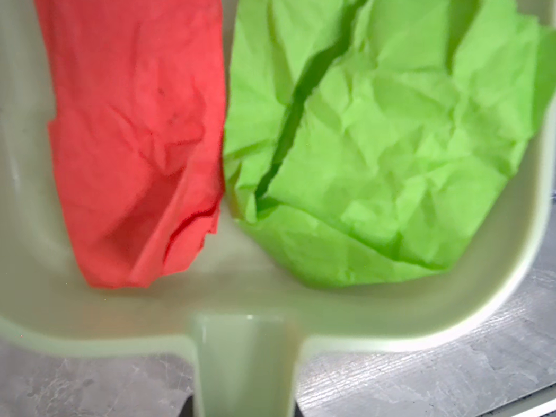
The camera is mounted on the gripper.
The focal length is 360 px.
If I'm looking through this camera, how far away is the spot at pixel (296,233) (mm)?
77 mm.
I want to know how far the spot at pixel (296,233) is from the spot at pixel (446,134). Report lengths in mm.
35 mm.
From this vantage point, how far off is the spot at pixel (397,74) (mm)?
74 mm.
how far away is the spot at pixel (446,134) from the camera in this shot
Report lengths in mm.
76 mm.
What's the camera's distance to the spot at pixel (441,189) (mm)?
78 mm.
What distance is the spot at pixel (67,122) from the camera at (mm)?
73 mm.
